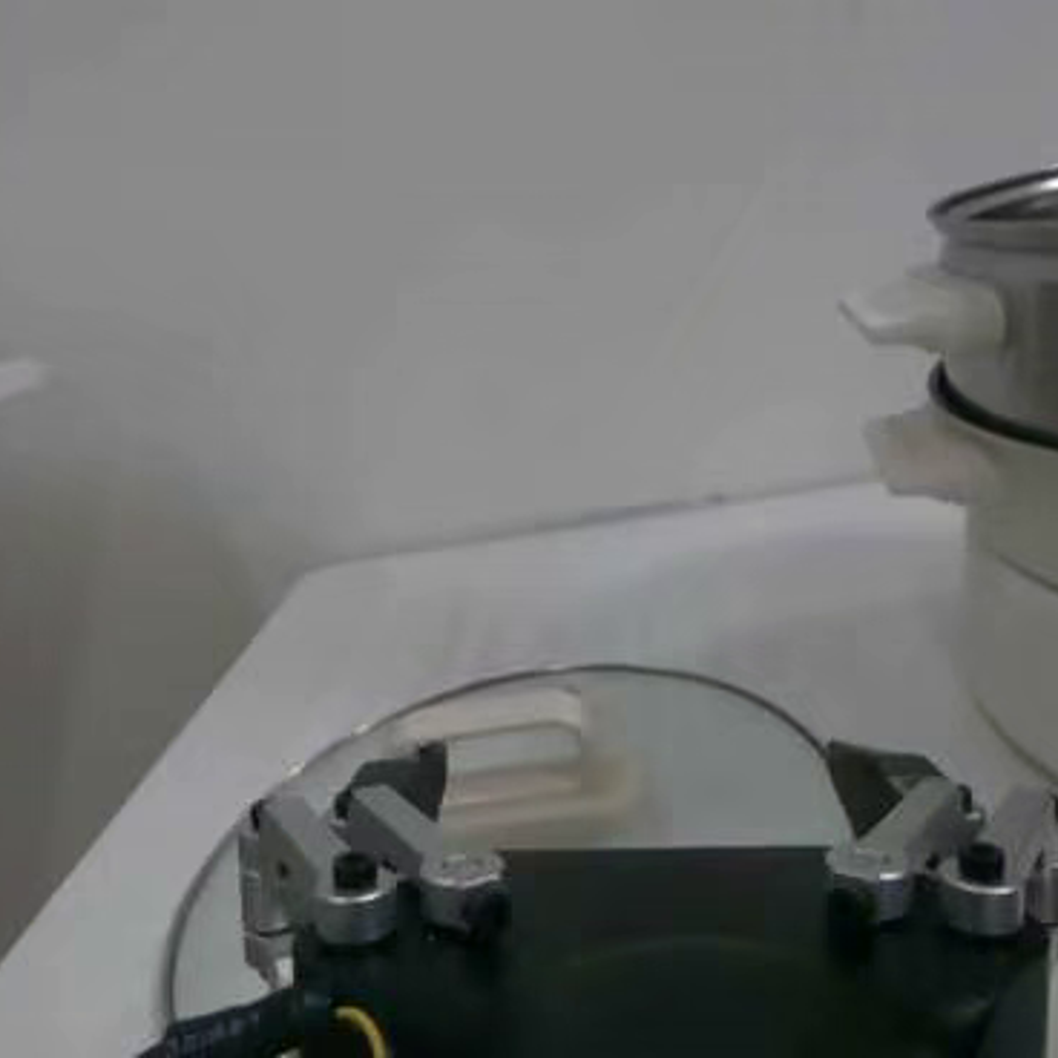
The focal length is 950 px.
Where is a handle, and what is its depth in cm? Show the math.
Pixel: (935, 314)
Opposite edges: (843, 311), (1001, 311)
Span in pixels = 1001 - 843 = 158 px
Physical span ≈ 5.8 cm
Depth = focal length × physical span / span in pixels = 950 × 5.8 / 158 = 34.9 cm
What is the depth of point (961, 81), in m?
0.626
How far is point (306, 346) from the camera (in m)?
0.712
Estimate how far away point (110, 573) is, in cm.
78.8
